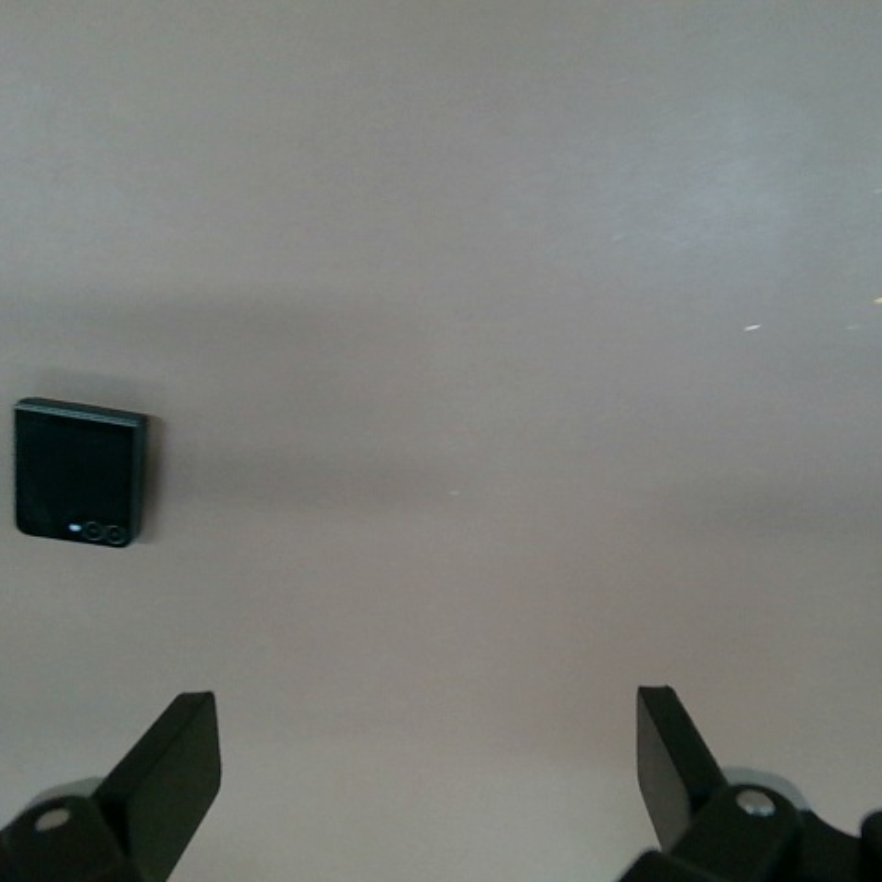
width of the phone? Report lengths in centimetres. Answer in JSON. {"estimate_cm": 7.3}
